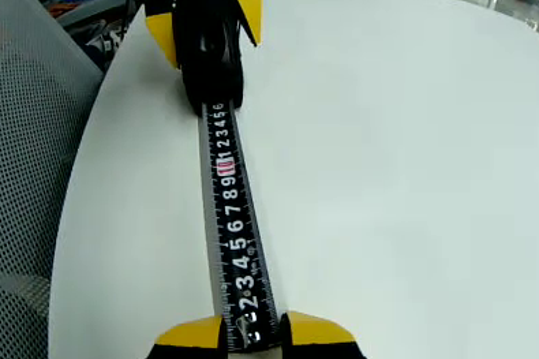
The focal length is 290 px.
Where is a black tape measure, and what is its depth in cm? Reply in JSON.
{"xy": [250, 314], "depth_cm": 11.3}
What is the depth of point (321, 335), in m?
0.087
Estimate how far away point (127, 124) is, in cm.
21.7
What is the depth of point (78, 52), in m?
0.248
